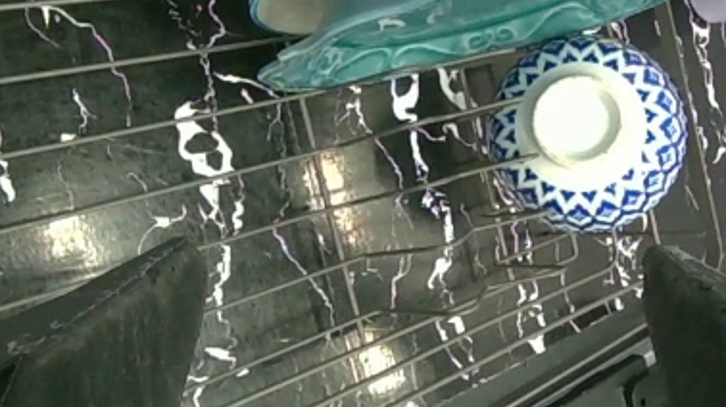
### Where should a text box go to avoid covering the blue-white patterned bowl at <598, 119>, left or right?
Left.

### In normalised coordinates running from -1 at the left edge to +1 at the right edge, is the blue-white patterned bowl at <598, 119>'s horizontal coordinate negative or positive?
Positive.

